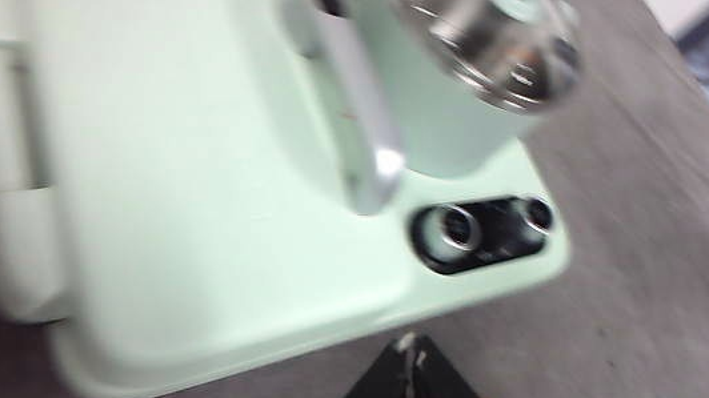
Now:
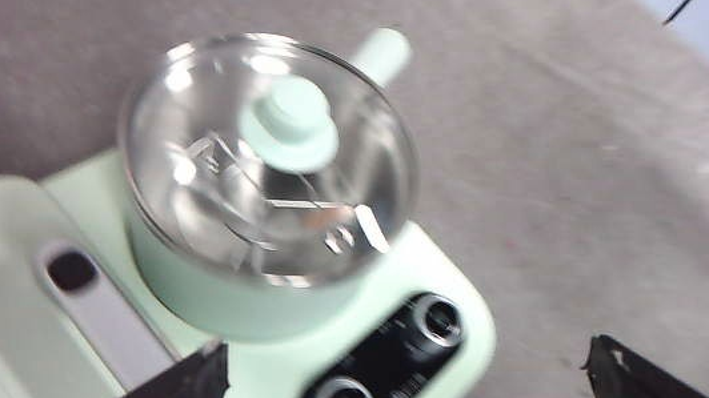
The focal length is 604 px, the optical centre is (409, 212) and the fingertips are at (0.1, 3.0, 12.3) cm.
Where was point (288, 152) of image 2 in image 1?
out of view
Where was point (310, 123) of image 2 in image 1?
out of view
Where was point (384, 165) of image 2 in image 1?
[542, 61]
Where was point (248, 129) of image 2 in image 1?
out of view
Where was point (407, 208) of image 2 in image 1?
[558, 93]
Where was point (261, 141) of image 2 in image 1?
out of view
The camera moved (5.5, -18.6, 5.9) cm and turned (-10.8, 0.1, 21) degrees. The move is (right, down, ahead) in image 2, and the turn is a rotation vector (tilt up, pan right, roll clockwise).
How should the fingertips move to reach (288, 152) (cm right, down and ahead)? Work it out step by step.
Same point in image 1: out of view, so can't triangulate
Estimated depth ≈ 30.0 cm
Right of the camera = (x - centre x) × depth / focal length = (288 - 409) × 30.0 / 604 = -6.0 cm
Down from the camera = (y - centre y) × depth / focal length = (152 - 212) × 30.0 / 604 = -3.0 cm
From the fingertips = (right, down, depth) - fingertips = (-6.0, -3.0, 30.0) - (0.1, 3.0, 12.3) = (-6.1, -6.0, 17.7) cm
Between the fingers? no
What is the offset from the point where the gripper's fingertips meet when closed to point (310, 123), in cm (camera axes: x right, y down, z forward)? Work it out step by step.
Same point in image 1: out of view, so can't triangulate
Estimated depth ≈ 29.6 cm
Right of the camera = (x - centre x) × depth / focal length = (310 - 409) × 29.6 / 604 = -4.9 cm
Down from the camera = (y - centre y) × depth / focal length = (123 - 212) × 29.6 / 604 = -4.4 cm
From the fingertips = (right, down, depth) - fingertips = (-4.9, -4.4, 29.6) - (0.1, 3.0, 12.3) = (-5.0, -7.4, 17.3) cm
Between the fingers? no
